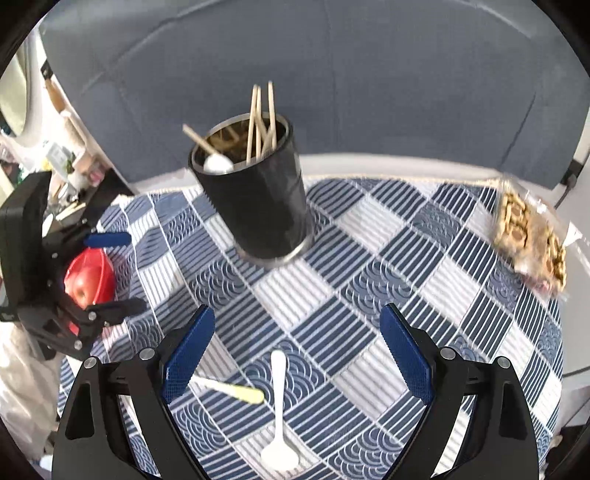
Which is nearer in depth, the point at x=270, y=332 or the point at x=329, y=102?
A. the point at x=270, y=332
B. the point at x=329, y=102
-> A
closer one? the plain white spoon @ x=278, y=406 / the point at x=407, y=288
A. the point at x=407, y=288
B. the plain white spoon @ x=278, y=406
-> B
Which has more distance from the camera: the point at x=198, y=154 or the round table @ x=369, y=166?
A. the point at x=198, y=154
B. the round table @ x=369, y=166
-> B
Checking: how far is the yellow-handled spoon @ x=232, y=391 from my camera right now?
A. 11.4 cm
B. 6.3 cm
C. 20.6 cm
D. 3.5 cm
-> C
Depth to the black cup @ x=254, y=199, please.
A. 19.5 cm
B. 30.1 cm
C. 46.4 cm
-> A
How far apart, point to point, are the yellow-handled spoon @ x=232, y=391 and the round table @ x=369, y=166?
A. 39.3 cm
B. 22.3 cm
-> A
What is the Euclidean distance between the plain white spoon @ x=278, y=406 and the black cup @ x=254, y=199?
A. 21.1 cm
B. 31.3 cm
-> A
